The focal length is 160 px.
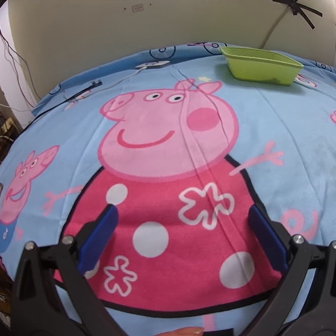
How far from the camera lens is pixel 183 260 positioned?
0.322 feet

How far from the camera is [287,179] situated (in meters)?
0.114

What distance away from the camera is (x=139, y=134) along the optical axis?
0.191 m

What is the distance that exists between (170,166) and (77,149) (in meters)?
0.143

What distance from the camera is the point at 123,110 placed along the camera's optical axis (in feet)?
0.794

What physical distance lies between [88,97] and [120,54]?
0.669 ft

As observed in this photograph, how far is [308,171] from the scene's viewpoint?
0.112 m

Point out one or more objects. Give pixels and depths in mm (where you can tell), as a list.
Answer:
- cloth (154, 145): 173 mm
- desk (297, 124): 152 mm
- wall (154, 26)
- dark clip (97, 84): 385 mm

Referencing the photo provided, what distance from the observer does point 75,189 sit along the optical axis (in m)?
0.157

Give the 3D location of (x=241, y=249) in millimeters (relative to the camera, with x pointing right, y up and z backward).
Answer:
(50, -58, -93)

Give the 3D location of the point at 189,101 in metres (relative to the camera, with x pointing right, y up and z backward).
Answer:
(0.030, 0.097, -0.219)

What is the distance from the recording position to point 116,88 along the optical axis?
1.048 ft

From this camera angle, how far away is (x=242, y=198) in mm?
116

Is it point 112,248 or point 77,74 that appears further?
point 77,74

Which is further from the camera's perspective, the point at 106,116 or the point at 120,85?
the point at 120,85

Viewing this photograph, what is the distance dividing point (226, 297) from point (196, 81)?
0.314 m

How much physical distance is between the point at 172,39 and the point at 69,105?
34.6cm

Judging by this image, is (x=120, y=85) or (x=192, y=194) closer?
(x=192, y=194)
